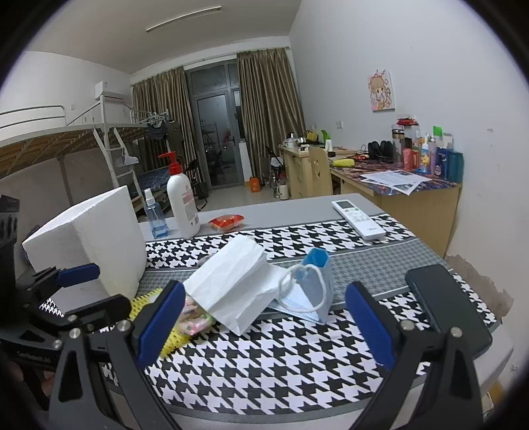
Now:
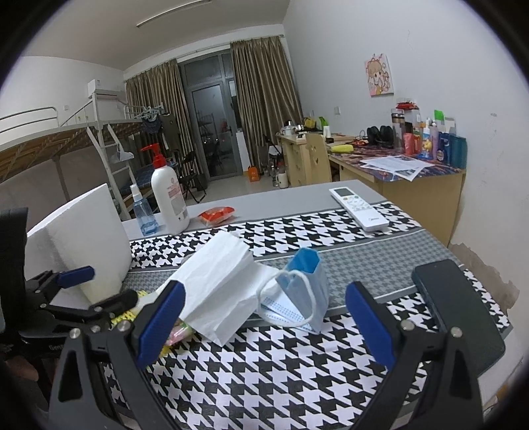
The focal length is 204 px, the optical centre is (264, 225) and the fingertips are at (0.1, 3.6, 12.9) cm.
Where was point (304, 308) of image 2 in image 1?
[313, 299]
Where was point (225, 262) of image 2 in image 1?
[244, 261]
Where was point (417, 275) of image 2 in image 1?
[410, 277]
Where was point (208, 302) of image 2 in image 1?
[228, 295]
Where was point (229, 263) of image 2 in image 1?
[248, 262]
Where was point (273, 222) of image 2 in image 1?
[280, 230]
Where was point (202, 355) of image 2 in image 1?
[221, 344]
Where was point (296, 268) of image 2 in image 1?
[309, 263]
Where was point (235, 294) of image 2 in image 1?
[251, 290]
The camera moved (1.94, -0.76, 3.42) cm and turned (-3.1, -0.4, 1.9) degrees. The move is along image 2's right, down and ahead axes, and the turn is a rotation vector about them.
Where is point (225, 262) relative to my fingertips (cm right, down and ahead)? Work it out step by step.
In image 1: (244, 261)
Lens distortion: small
With the camera's turn undone = (244, 261) rotated by (3.1, 0.4, -1.9) degrees = (247, 250)
Disparity in x = 247 - 225 = 22 px
Pixels from centre = 247 - 264 = -17 px
Depth = (focal length * move right - pixels from centre * move ahead) / disparity = (204 * 1.94 - (-17) * 3.42) / 22 = (395.76 - (-58.14)) / 22 = 453.9 / 22 = 20.6 cm
Right of the camera ≈ -4.1 cm
Down from the camera ≈ 3.8 cm
Offset = (right, down, depth) - fingertips = (-4.1, 3.8, 20.6) - (0.1, 3.6, 12.9) = (-4.2, 0.2, 7.7) cm
Between the fingers? no
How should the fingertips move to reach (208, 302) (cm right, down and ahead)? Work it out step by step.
In image 1: (228, 295)
Lens distortion: too large to triangulate
Depth by eye ≈ 17.7 cm
Right of the camera ≈ -5.4 cm
Down from the camera ≈ 7.2 cm
Offset = (right, down, depth) - fingertips = (-5.4, 7.2, 17.7) - (0.1, 3.6, 12.9) = (-5.5, 3.6, 4.8) cm
Between the fingers? no
